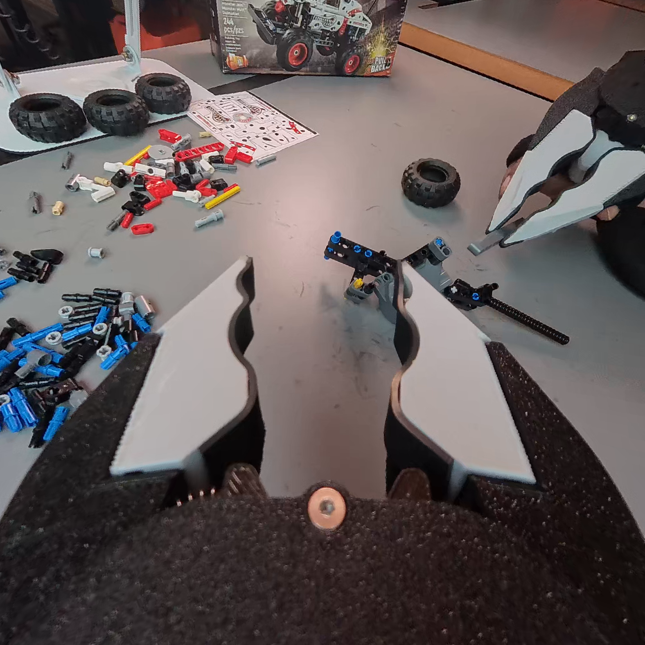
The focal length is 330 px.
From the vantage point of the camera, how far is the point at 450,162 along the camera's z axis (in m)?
0.38

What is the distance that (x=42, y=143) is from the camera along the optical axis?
29.6 cm

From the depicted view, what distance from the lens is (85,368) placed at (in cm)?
19.4

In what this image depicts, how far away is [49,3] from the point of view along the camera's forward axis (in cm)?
193.4

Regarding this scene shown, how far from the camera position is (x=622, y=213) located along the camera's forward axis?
0.31 metres

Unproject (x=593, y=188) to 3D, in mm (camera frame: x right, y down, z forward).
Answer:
(185, -93, 215)

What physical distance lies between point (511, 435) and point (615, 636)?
2.9 cm

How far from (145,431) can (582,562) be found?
78 millimetres

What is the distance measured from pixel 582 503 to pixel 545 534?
0.39 inches

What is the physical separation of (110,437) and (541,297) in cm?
30.4

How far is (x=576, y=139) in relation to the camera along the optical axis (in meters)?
0.22

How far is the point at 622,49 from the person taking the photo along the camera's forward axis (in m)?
0.70

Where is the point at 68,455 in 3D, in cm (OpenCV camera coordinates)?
(-4.8, 2.4, 6.6)

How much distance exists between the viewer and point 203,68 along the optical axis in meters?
0.44

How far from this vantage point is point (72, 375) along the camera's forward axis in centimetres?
18.9

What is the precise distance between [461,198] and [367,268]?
19.0 centimetres

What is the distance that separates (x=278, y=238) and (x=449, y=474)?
9.33 inches

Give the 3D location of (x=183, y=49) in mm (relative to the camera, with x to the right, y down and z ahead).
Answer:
(-211, -419, 469)
